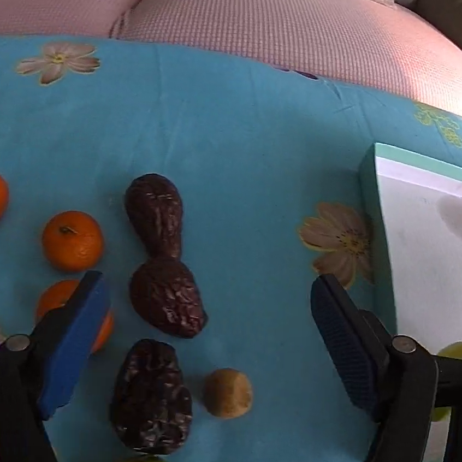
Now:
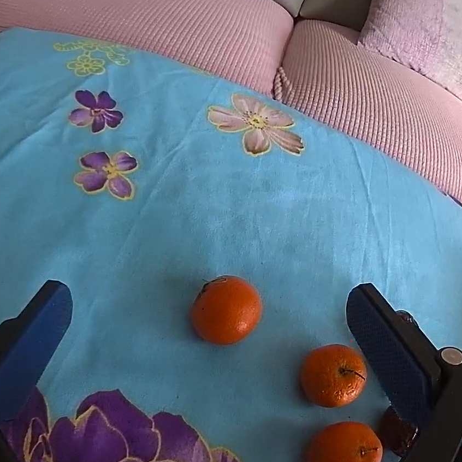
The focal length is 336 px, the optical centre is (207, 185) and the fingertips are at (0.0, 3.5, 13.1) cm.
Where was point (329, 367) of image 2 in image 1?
[51, 228]
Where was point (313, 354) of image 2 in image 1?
[49, 222]
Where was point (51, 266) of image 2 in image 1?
out of view
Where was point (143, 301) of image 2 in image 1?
out of view
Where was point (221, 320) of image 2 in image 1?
out of view
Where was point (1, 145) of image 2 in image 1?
out of view
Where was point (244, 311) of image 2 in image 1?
out of view
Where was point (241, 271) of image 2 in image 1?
[11, 172]
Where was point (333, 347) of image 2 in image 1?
[63, 212]
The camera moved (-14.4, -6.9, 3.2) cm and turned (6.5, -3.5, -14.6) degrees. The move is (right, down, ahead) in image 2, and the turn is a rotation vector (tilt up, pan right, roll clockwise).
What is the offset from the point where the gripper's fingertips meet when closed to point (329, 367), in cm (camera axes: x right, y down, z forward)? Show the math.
Match in image 1: (51, 228)
Lens distortion: too large to triangulate
Estimated depth ≈ 14.4 cm
Right of the camera ≈ 6.2 cm
Down from the camera ≈ 9.2 cm
Offset = (right, down, depth) − fingertips = (6.2, 9.2, 14.4) − (0.0, 3.5, 13.1) = (6.2, 5.7, 1.3) cm
Is that point where the fingertips would close? no
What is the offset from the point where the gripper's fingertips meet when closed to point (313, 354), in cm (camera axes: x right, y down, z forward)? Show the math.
Match in image 1: (49, 222)
Lens distortion: too large to triangulate
Estimated depth ≈ 15.5 cm
Right of the camera ≈ 5.6 cm
Down from the camera ≈ 8.9 cm
Offset = (right, down, depth) − fingertips = (5.6, 8.9, 15.5) − (0.0, 3.5, 13.1) = (5.6, 5.4, 2.4) cm
Is that point where the fingertips would close? no
